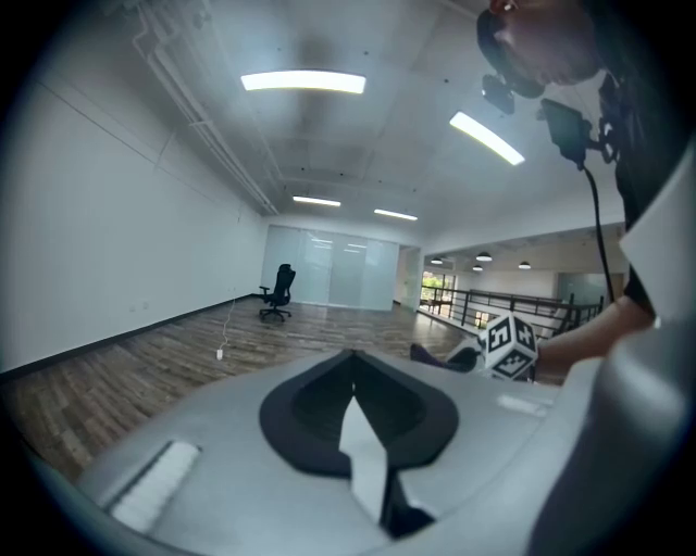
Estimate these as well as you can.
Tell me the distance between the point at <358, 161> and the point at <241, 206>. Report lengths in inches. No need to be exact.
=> 110 in
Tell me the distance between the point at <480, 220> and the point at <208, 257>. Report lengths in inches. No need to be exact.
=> 223 in
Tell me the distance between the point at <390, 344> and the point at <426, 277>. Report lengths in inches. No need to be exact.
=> 124 in
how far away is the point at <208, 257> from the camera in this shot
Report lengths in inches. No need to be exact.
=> 96 in
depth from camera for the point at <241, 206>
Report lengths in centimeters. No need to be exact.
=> 323 cm
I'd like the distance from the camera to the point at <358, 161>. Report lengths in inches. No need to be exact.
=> 125 in
